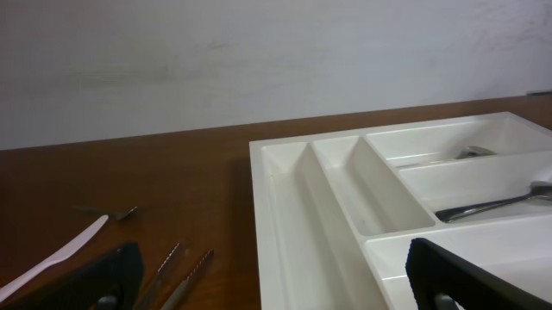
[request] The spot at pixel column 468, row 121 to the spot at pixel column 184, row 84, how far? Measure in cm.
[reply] 52.2
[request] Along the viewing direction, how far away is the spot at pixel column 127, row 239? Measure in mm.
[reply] 341
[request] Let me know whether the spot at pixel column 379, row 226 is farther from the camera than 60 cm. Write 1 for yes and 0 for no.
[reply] 0
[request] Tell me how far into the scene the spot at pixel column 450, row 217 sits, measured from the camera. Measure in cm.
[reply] 33.3
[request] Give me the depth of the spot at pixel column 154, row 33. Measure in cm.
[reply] 52.2
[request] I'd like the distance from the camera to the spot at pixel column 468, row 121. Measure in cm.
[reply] 44.7
